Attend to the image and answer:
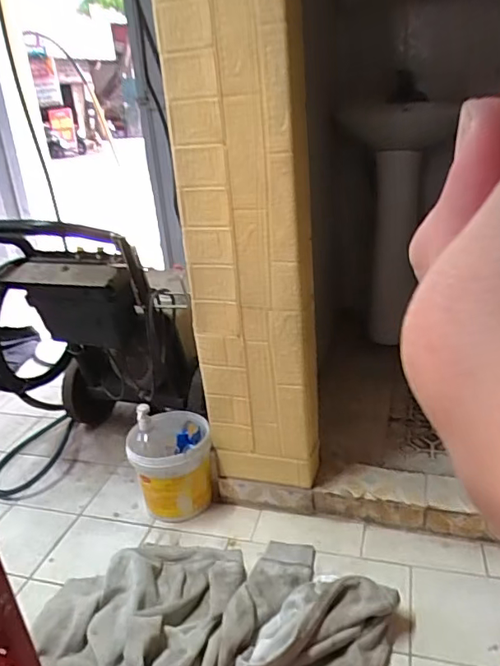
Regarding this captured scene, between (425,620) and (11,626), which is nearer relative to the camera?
(11,626)

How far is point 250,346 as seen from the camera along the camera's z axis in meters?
1.106

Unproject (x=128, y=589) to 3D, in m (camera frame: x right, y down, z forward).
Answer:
(-0.234, 0.496, 1.022)

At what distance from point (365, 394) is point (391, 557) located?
539 millimetres

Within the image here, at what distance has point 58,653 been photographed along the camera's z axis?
927mm

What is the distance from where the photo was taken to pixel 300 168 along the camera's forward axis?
0.930 m

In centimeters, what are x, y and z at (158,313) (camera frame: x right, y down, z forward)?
(-22.0, -4.6, 126.7)

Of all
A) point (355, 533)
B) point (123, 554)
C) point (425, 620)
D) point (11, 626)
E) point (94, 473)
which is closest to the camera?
point (11, 626)

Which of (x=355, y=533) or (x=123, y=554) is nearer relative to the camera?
(x=123, y=554)

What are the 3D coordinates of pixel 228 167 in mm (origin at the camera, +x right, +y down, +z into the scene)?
(-38, -292, 931)

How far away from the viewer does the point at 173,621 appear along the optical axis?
3.113 ft

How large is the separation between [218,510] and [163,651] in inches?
17.62

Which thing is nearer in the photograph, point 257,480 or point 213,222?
point 213,222

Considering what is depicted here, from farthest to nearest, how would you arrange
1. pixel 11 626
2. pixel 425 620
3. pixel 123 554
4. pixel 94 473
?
1. pixel 94 473
2. pixel 123 554
3. pixel 425 620
4. pixel 11 626

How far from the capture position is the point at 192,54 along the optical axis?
32.68 inches

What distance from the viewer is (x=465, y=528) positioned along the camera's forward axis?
1.120 metres

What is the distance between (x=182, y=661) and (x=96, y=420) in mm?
892

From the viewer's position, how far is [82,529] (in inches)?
49.20

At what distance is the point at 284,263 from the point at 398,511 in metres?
0.609

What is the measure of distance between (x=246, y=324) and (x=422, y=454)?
0.603 m

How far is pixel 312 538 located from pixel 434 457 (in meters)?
0.383

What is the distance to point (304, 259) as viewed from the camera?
1003mm

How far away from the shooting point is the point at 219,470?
1278 mm
